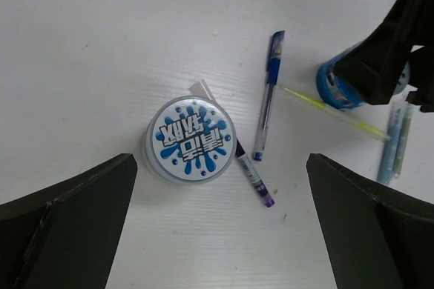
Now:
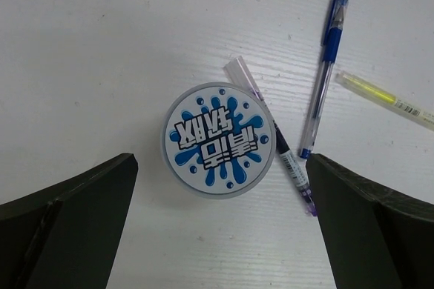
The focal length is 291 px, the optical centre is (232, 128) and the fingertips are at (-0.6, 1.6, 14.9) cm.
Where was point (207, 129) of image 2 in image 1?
[184, 131]
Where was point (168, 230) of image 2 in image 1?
[146, 225]
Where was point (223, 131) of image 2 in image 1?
[197, 132]
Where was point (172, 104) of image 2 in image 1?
[157, 112]
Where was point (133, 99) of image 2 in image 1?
[114, 114]
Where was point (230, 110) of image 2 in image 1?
[201, 116]
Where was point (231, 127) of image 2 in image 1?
[203, 129]
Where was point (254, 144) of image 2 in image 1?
[220, 142]
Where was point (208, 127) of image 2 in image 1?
[185, 129]
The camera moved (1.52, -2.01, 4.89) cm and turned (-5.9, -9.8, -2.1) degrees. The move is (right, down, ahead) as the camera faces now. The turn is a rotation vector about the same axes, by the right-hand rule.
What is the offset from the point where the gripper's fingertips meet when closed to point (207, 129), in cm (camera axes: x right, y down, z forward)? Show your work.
Match in image 1: (184, 131)
Lens distortion: small
With the camera's turn undone = (184, 131) rotated by (5.9, 9.8, 2.1) degrees = (235, 100)
Shift in y = 100 - 129 = -29 px
Pixels from centre = 100 - 128 = -28 px
Depth = (focal length · move down - pixels from centre · move ahead) / shift = (291 · (-2.01) - (-28) · 4.89) / (-29) = (-584.91 - (-136.92)) / (-29) = -447.99 / (-29) = 15.4 cm
Right of the camera = (x - centre x) · depth / focal length = (207 - 232) · 15.4 / 291 = -1.3 cm
Down from the camera = (y - centre y) · depth / focal length = (129 - 128) · 15.4 / 291 = 0.1 cm
Offset = (right, down, depth) - fingertips = (-1.3, 0.1, 15.4) - (-0.6, 1.6, 14.9) = (-0.7, -1.5, 0.5) cm
Between the fingers? maybe
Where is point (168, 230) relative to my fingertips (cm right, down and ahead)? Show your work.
Match in image 1: (146, 225)
Lens distortion: small
With the camera's turn undone = (146, 225) rotated by (5.9, 9.8, 2.1) degrees = (197, 188)
Shift in y = 188 - 230 = -42 px
Pixels from centre = 188 - 128 = 60 px
Depth = (focal length · move down - pixels from centre · move ahead) / shift = (291 · (-2.01) - 60 · 4.89) / (-42) = (-584.91 - 293.4) / (-42) = -878.31 / (-42) = 20.9 cm
Right of the camera = (x - centre x) · depth / focal length = (168 - 232) · 20.9 / 291 = -4.6 cm
Down from the camera = (y - centre y) · depth / focal length = (230 - 128) · 20.9 / 291 = 7.3 cm
Offset = (right, down, depth) - fingertips = (-4.6, 7.3, 20.9) - (-0.6, 1.6, 14.9) = (-4.0, 5.7, 6.0) cm
Between the fingers? no
